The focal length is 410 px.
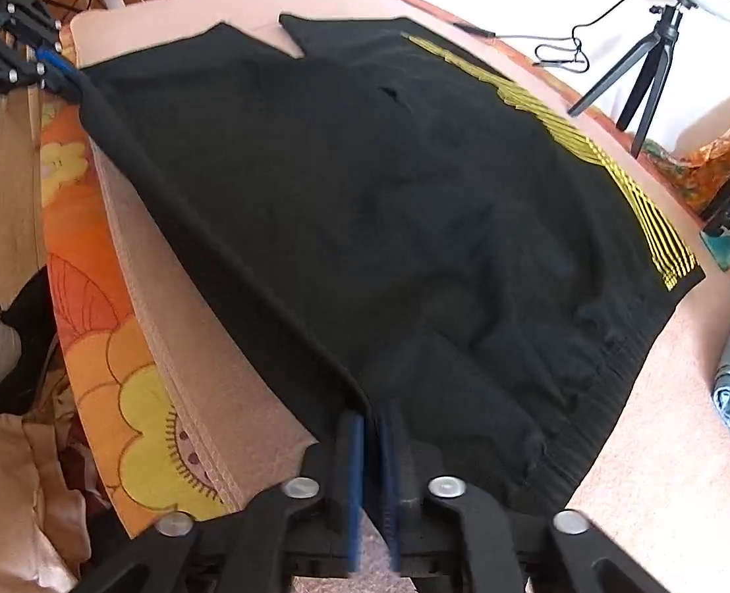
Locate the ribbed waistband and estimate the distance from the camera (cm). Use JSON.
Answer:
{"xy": [615, 371], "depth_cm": 19.5}

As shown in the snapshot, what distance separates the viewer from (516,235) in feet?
0.73

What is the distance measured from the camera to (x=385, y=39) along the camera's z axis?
1.298ft

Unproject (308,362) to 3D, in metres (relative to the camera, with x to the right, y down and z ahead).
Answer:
(-0.022, 0.025, 0.153)

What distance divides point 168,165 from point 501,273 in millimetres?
200

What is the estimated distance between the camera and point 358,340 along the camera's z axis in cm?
17.5

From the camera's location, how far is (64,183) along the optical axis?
7.75 inches

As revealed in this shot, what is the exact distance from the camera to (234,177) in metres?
0.22

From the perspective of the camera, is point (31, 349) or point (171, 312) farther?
point (31, 349)

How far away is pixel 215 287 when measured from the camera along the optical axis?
17.2 centimetres

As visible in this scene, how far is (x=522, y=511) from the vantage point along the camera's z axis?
147mm

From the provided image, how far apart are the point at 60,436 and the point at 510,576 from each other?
525 mm

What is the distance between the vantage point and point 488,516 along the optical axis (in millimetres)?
67

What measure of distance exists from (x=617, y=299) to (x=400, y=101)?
7.80 inches

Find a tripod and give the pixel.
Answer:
(666,24)

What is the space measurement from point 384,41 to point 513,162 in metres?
0.23

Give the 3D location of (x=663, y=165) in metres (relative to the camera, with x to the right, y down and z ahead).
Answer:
(0.403, -0.178, 0.420)

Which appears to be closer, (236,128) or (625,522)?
(625,522)

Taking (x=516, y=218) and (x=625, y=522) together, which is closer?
(x=625, y=522)
